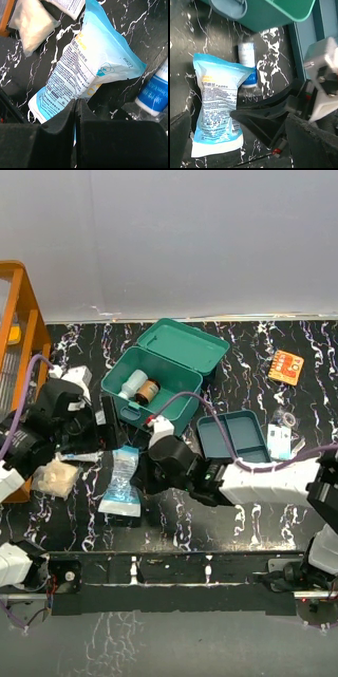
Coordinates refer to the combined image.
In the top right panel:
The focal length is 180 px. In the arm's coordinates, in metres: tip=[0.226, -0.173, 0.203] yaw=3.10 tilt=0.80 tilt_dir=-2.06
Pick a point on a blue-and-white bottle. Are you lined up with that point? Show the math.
Blue-and-white bottle: at (247, 60)
Spot straight below the gripper: (204, 93)
Error right in the image ≈ 0.089 m
Error up in the image ≈ 0.049 m
Image right, in the arm's axes = (cos(yaw), sin(yaw)) = (cos(3.10), sin(3.10)) = (-0.999, 0.042)
Image up, in the arm's axes = (-sin(yaw), cos(yaw)) = (-0.042, -0.999)
Move = error right · image right + error up · image up = 0.089 · (-0.999, 0.042) + 0.049 · (-0.042, -0.999) = (-0.091, -0.045) m
Target = tip + move = (0.226, -0.173) + (-0.091, -0.045) = (0.135, -0.218) m
Length of the move = √((-0.091)² + (-0.045)²) = 0.102 m
Lined up (within 0.02 m)? 0.102 ≥ 0.02, so no
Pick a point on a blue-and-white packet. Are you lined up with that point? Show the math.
Blue-and-white packet: at (217, 105)
Spot straight below the gripper: (204, 93)
Error right in the image ≈ 0.019 m
Error up in the image ≈ -0.019 m
Image right, in the arm's axes = (cos(yaw), sin(yaw)) = (cos(3.10), sin(3.10)) = (-0.999, 0.042)
Image up, in the arm's axes = (-sin(yaw), cos(yaw)) = (-0.042, -0.999)
Move = error right · image right + error up · image up = 0.019 · (-0.999, 0.042) + (-0.019) · (-0.042, -0.999) = (-0.018, 0.020) m
Target = tip + move = (0.226, -0.173) + (-0.018, 0.020) = (0.208, -0.153) m
Length of the move = √((-0.018)² + 0.020²) = 0.027 m
Lined up (within 0.02 m)? 0.027 ≥ 0.02, so no
